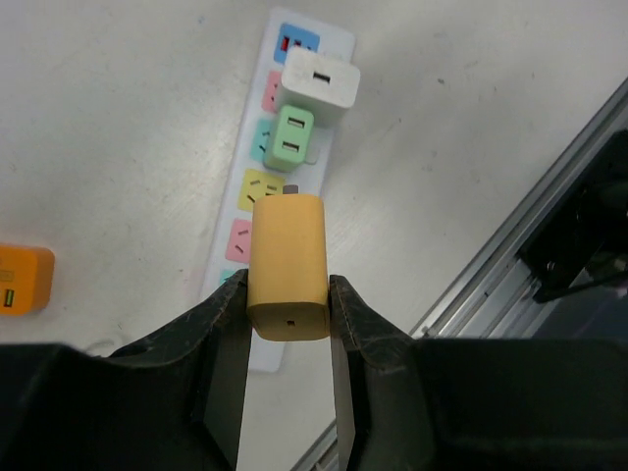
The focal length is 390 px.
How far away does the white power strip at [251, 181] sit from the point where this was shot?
12.3in
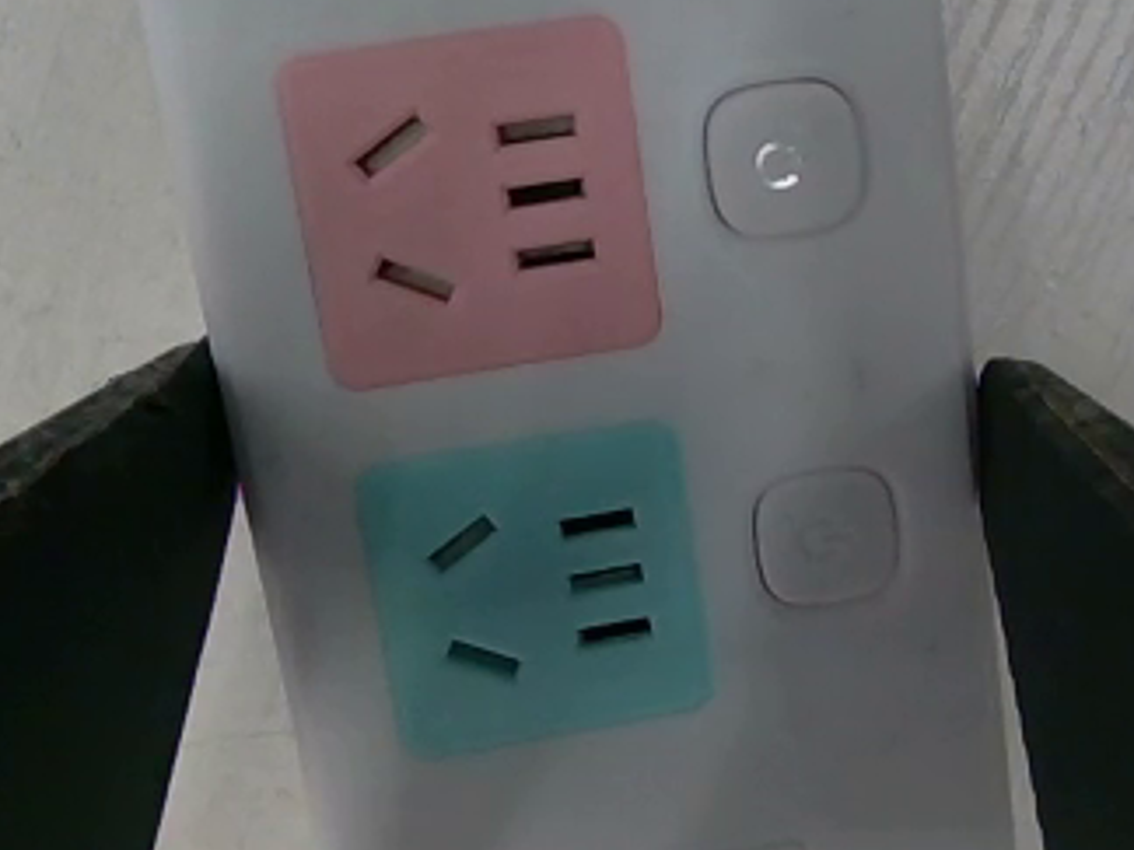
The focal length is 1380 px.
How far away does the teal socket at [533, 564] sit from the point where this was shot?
5.6in
